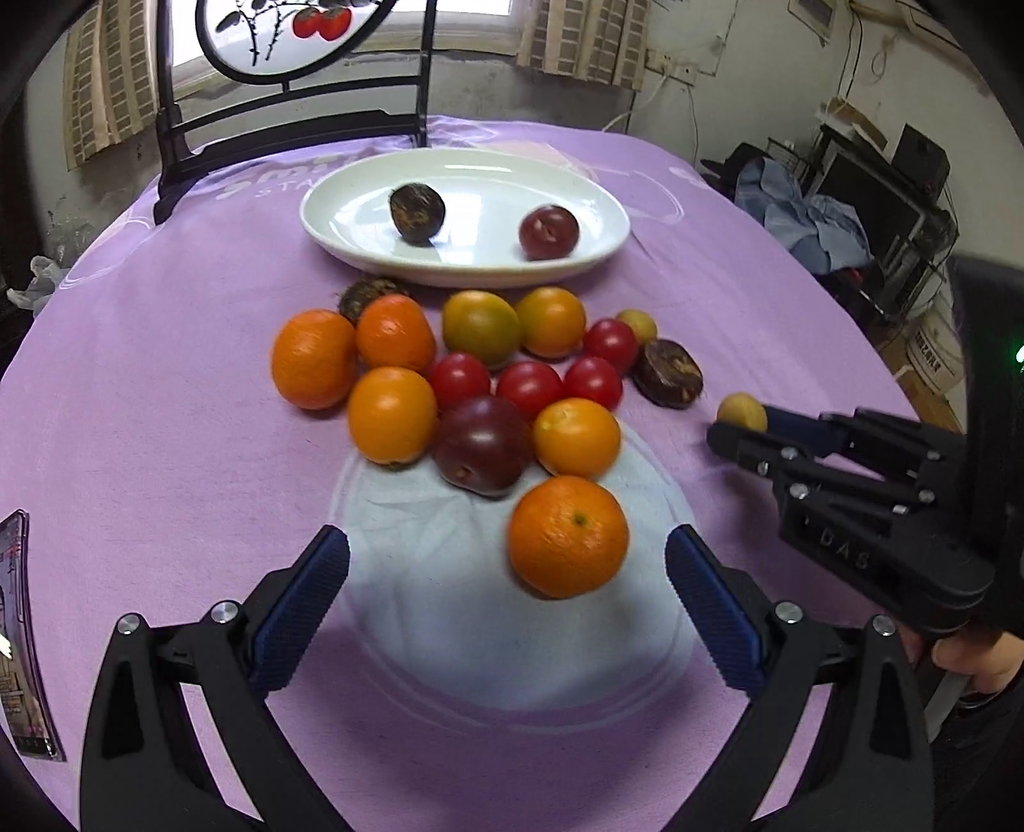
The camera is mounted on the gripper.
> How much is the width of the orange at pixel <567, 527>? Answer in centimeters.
4.3cm
